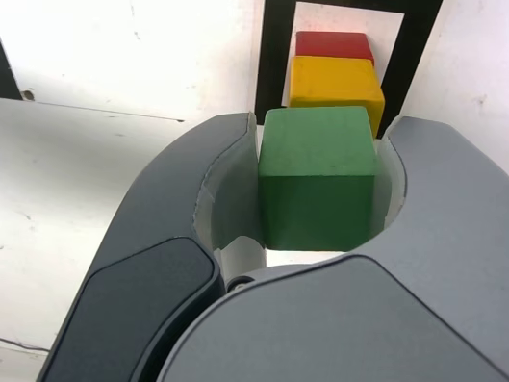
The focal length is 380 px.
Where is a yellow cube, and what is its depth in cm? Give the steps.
Location: (322, 81)
Endpoints: (291, 74), (384, 102)
Span in the image = sqrt((384 - 291)^2 + (102 - 74)^2) = 97 px
Physical span: about 4.4 cm
Depth = focal length * physical span / span in the image = 380 * 4.4 / 97 = 17.2 cm
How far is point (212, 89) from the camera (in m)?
0.253
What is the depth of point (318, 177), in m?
0.117
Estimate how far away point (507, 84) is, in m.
0.232
